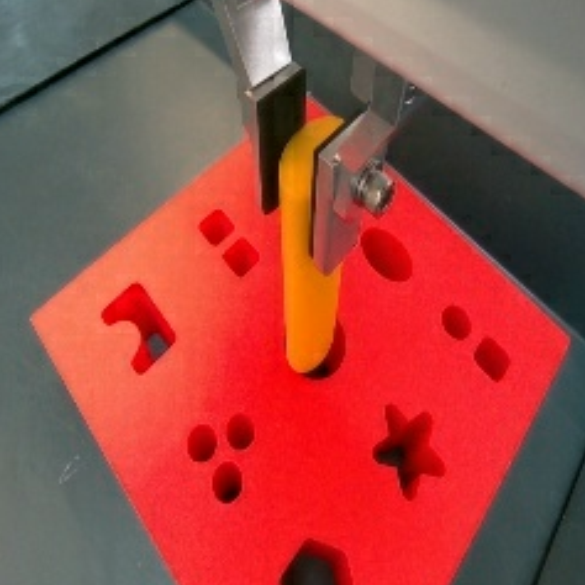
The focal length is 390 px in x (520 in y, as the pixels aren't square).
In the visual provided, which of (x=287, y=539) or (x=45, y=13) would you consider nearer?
(x=287, y=539)

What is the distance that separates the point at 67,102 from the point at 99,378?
0.254 meters

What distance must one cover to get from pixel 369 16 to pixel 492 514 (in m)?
0.245

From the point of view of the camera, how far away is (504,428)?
209mm

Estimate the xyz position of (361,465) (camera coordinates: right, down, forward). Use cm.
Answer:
(3.5, 6.6, 19.6)

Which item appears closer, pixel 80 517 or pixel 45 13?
pixel 80 517

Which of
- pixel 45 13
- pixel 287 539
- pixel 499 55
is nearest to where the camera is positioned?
pixel 499 55

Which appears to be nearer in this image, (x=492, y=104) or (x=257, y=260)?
(x=492, y=104)

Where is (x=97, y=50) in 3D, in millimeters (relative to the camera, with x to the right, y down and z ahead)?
(-199, -185, 387)

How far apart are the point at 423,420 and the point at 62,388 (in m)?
0.228

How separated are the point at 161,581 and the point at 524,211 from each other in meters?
0.306

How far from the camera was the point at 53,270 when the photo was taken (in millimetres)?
287

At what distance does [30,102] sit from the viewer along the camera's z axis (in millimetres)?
356

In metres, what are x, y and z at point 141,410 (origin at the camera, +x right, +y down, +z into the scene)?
(-0.079, 0.046, 0.199)

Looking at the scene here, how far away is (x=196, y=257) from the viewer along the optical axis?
9.45 inches

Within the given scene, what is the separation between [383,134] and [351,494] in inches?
5.35

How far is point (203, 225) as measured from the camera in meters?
0.255

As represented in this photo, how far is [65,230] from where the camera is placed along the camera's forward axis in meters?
0.301

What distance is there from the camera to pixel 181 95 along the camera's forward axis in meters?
0.373

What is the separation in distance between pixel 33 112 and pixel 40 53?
46mm

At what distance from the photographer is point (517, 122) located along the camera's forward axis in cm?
6.2

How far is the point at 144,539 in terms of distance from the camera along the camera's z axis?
220 mm

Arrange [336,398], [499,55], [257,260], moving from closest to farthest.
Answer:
[499,55] → [336,398] → [257,260]
